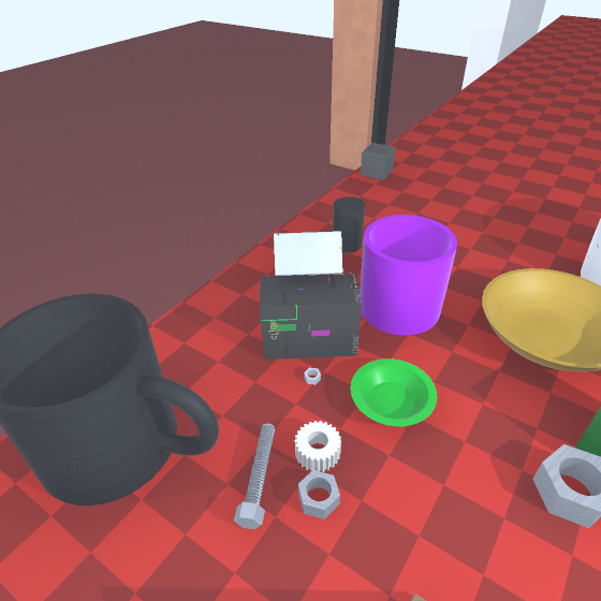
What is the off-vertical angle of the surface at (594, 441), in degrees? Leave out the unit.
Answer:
0
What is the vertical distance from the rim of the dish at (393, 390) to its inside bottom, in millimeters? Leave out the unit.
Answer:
9
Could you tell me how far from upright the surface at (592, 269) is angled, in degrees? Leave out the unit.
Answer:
3
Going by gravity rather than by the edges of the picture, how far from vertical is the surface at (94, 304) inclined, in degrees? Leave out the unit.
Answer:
0
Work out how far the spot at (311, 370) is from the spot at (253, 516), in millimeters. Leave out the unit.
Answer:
105
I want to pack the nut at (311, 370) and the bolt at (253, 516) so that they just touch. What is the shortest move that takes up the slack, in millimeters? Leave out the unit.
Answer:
42
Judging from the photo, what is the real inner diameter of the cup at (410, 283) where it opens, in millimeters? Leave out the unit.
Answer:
55
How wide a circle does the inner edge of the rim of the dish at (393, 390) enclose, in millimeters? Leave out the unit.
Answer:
42
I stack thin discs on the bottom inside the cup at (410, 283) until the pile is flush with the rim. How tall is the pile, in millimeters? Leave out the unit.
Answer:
55
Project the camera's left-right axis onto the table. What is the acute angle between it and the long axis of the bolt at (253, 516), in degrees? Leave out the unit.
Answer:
82
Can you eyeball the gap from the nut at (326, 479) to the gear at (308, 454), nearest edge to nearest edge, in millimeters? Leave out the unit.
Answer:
5
